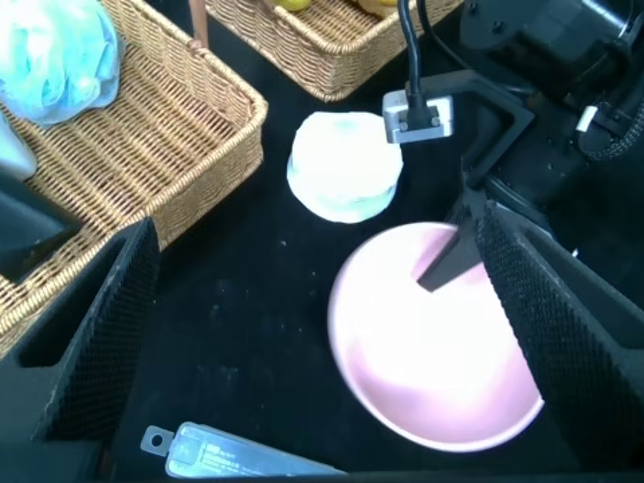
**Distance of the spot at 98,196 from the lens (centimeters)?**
about 34.2 cm

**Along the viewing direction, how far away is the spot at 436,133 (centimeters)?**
about 26.9 cm

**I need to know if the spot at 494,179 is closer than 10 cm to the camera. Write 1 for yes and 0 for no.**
0

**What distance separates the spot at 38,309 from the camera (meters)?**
about 0.260 m

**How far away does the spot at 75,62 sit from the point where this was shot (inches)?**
about 12.0 in

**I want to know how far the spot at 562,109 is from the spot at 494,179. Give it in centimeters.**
about 5.3 cm

